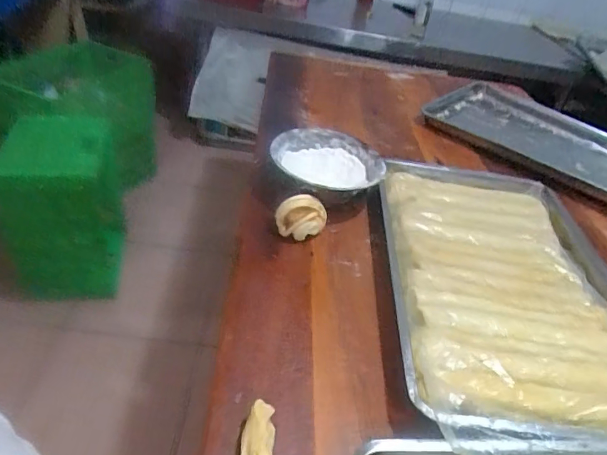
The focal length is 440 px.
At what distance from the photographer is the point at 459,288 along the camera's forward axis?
70.0 centimetres

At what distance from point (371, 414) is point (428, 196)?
1.637ft

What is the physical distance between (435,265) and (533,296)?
16.5 centimetres

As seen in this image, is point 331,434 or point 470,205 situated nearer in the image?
point 331,434

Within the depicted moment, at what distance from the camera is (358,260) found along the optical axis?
768mm

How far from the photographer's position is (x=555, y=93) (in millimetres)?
2176

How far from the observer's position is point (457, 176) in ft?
3.213

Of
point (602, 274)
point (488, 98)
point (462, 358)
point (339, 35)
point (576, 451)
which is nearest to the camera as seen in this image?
point (576, 451)

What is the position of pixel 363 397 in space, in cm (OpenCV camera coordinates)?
(7.6, 21.5, 55.9)

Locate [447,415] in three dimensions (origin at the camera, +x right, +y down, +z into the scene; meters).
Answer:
(0.162, 0.211, 0.496)

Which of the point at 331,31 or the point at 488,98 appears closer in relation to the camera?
the point at 488,98

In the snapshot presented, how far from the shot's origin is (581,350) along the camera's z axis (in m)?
0.628

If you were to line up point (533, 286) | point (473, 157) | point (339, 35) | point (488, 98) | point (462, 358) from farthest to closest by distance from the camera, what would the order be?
point (339, 35)
point (488, 98)
point (473, 157)
point (533, 286)
point (462, 358)

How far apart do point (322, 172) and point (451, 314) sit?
1.394 ft

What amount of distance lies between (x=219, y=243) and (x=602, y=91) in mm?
1741

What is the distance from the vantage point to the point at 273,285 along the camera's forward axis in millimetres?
688

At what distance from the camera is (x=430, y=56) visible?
190.9 cm

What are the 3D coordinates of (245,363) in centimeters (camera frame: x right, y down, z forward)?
(-7.7, 17.8, 57.9)

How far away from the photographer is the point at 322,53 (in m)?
1.919

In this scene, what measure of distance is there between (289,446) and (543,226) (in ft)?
2.190

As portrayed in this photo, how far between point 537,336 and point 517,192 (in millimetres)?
420

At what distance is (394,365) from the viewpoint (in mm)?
584

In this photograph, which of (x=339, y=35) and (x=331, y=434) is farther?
(x=339, y=35)
